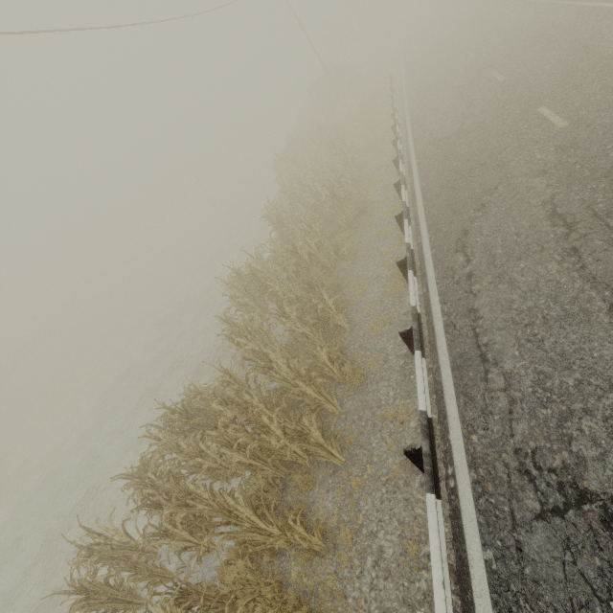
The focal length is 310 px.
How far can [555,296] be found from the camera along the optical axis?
4836 millimetres

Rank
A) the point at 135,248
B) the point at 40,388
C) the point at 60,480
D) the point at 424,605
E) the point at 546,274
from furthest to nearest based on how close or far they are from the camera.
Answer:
the point at 135,248 > the point at 40,388 > the point at 60,480 > the point at 546,274 > the point at 424,605

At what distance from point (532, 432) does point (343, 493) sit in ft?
9.50

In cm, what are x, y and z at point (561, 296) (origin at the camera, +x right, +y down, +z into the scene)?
(397, -16, 477)

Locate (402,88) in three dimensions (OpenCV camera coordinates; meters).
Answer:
(6.54, -14.80, 20.81)

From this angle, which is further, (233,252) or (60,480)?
(233,252)

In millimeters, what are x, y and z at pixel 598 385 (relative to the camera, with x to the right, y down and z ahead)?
(3589, 972, 3771)

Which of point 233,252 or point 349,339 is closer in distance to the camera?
point 349,339

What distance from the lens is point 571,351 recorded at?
419cm

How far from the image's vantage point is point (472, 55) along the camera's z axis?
1598 cm

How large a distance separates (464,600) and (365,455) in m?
2.10

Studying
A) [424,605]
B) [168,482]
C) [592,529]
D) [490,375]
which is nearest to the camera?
[592,529]

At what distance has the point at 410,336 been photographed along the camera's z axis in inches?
207

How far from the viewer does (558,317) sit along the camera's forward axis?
4590mm

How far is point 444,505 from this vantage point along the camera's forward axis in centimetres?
404

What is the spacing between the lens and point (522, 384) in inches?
169

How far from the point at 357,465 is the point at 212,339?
9036mm

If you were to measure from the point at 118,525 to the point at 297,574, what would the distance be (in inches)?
260
